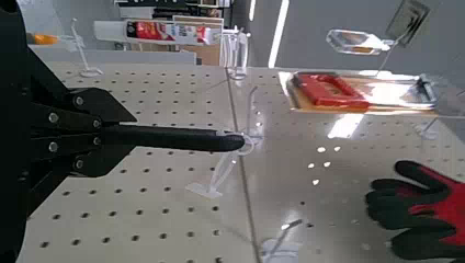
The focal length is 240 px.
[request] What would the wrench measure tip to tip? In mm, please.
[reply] approximately 70 mm
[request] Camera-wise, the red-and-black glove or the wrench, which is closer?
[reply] the wrench
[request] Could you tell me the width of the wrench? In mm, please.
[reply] approximately 10 mm
